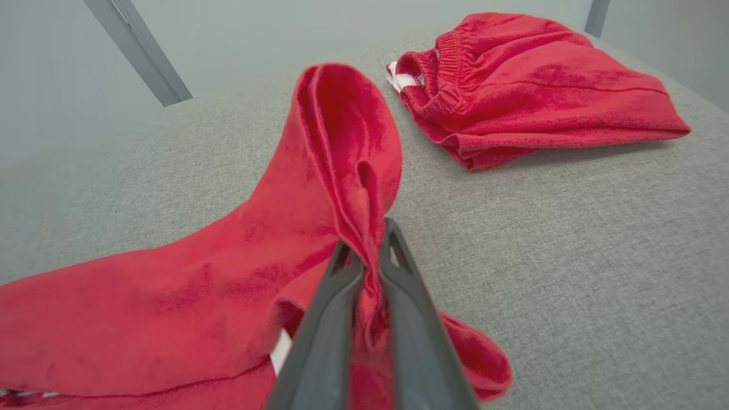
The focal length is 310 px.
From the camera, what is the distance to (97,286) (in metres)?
0.19

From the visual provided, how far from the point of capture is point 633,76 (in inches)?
8.18

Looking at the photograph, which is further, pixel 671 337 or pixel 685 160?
pixel 685 160

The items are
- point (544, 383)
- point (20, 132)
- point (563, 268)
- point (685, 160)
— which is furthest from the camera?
point (20, 132)

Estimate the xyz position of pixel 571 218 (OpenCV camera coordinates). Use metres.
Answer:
(0.121, 0.008, 0.183)

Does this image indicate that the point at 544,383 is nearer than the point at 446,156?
Yes

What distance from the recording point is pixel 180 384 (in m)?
0.15

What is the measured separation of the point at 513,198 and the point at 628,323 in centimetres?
8.5

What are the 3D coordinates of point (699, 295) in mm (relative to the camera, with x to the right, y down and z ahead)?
(164, 44, 148)

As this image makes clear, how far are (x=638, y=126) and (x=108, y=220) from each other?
39.2 centimetres

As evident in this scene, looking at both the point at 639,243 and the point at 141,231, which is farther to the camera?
the point at 141,231

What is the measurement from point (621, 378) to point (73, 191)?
1.419 feet

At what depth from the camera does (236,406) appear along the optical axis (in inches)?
5.51

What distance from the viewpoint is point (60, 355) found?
166 mm

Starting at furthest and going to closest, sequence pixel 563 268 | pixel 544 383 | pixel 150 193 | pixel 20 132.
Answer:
pixel 20 132, pixel 150 193, pixel 563 268, pixel 544 383

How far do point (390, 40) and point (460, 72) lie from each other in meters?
0.19

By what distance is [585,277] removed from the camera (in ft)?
0.53

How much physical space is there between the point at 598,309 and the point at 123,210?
0.33 meters

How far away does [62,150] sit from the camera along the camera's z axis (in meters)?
0.36

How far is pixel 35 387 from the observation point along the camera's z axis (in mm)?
156

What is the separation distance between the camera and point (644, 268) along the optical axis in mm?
160

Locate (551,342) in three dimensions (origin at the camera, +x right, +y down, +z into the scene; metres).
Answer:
(0.089, 0.065, 0.148)

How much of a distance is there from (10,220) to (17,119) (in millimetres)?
597
